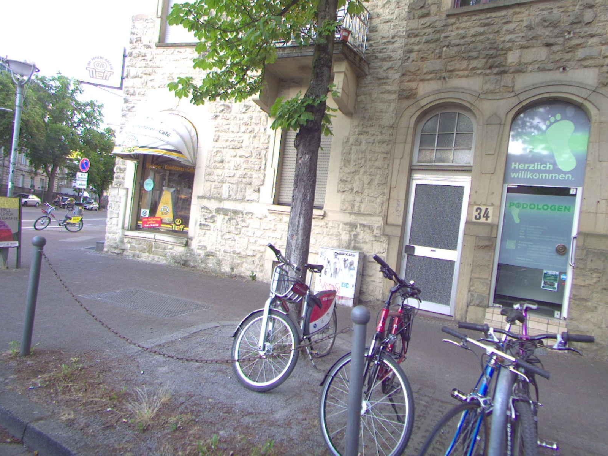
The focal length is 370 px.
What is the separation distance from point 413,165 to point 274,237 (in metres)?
3.14

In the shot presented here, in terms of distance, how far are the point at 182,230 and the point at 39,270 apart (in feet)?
9.64

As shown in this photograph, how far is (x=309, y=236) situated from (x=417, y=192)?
358 centimetres

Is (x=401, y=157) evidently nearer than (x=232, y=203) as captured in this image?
Yes

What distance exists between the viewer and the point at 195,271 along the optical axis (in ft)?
28.6

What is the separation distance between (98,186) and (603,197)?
7586cm

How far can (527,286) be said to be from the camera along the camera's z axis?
748cm

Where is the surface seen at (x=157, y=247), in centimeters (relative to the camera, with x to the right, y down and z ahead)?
(-351, 45, 917)

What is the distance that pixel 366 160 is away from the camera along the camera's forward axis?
722 centimetres

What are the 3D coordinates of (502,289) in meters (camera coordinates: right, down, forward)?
(4.16, 1.24, 7.64)

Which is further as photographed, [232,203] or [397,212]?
[232,203]

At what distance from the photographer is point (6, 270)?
22.8ft

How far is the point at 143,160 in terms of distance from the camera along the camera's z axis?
32.0 feet

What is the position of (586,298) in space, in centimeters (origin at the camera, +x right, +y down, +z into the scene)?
(412, 99, 524)

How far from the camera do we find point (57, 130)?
1799 inches

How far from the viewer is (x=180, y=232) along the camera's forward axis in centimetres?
936

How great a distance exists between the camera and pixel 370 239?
7.03 metres

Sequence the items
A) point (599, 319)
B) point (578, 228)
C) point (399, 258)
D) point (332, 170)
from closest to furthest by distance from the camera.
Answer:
point (599, 319), point (578, 228), point (399, 258), point (332, 170)

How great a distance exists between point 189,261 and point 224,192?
1.77 metres

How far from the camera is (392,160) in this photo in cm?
696

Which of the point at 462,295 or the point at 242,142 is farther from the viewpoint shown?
the point at 242,142

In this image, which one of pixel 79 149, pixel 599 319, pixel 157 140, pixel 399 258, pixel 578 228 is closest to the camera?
pixel 599 319

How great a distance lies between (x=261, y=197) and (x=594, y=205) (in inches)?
236
